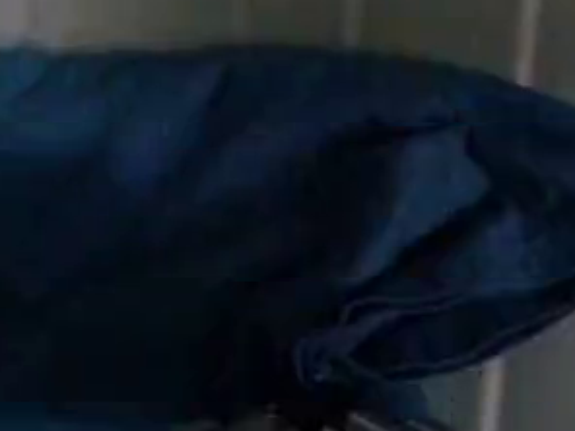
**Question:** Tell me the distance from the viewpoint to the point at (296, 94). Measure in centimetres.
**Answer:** 21.3 cm.

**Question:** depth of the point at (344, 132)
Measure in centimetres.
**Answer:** 21.0 cm.

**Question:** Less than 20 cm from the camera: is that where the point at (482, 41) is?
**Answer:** No.

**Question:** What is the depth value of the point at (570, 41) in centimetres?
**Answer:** 24.3 cm.

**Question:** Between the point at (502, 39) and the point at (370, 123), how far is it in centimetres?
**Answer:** 7.1 cm.

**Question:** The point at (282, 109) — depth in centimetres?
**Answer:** 21.1 cm.

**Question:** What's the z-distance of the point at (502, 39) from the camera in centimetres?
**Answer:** 24.1 cm.

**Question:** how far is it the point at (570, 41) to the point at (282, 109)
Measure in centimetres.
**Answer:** 11.6 cm.

